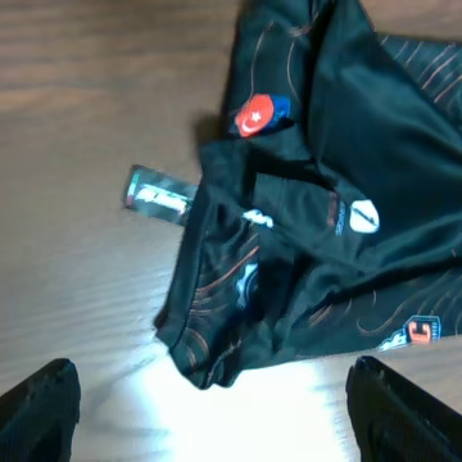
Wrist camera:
> what sideways move puts the gripper in line with the small black tag @ (158, 196)? (in centimeters) Roughly is fine.
Left by 4 cm.
> Approach-axis distance from fingertips to the small black tag @ (158, 196), please. (in centimeters) Roughly is fine.
About 20 cm.
